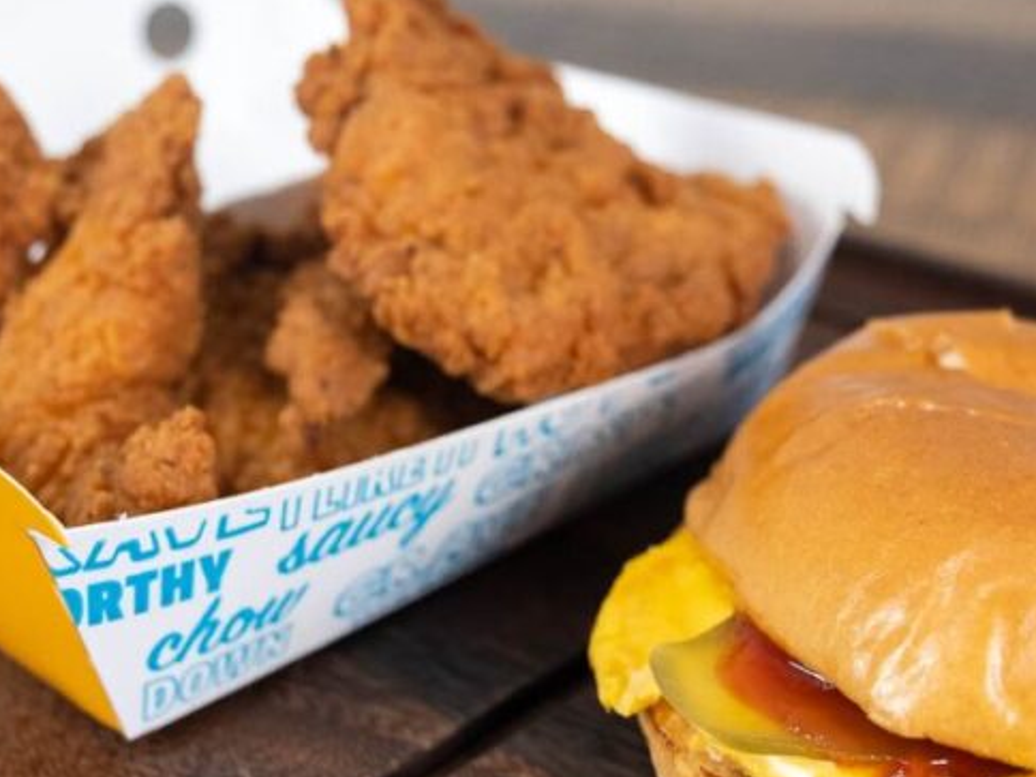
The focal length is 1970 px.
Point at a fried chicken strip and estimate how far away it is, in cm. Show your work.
Location: (510, 210)
Endpoints: (305, 69), (713, 337)
Span in the image = sqrt((713 - 305)**2 + (337 - 69)**2) = 488 px
True span ~ 8.1 cm
Distance from the camera = focal length * true span / span in the image = 1970 * 8.1 / 488 = 32.7 cm
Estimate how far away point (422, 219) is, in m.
0.314
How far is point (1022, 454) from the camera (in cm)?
27.2
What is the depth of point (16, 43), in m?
0.448
